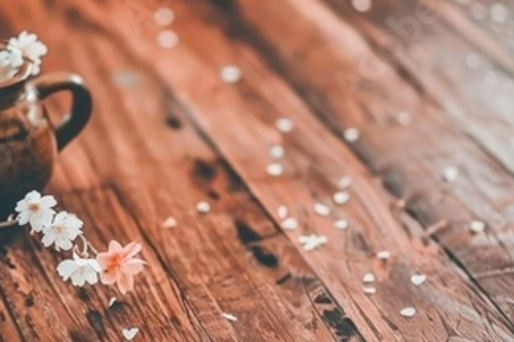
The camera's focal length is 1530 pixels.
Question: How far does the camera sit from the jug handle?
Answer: 0.872 m

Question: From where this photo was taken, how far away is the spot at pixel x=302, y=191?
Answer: 0.936 m

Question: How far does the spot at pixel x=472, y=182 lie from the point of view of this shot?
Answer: 0.956 m

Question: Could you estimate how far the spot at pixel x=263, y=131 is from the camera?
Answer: 0.999 m

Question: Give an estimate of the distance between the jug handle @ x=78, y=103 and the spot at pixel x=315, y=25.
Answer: 0.326 m

